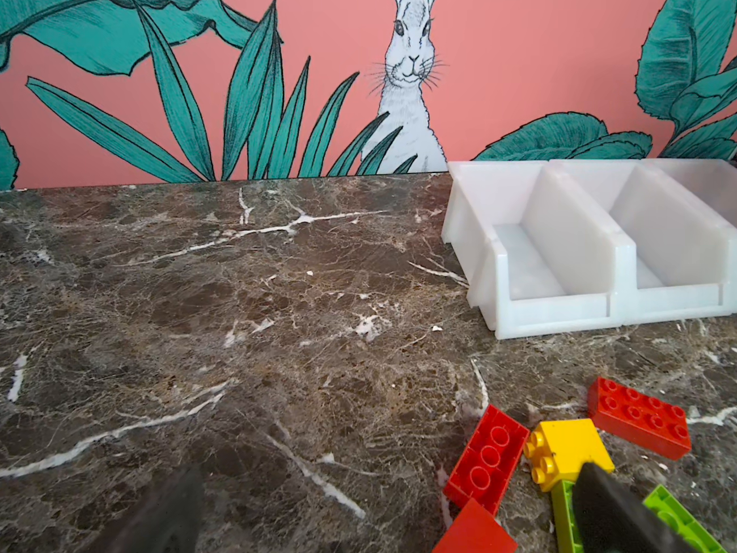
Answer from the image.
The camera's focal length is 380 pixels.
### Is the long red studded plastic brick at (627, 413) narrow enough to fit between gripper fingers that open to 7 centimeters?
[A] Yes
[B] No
[A]

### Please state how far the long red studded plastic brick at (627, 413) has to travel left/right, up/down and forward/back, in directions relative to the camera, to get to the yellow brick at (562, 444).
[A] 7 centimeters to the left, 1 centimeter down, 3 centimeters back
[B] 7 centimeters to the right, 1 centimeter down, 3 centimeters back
[A]

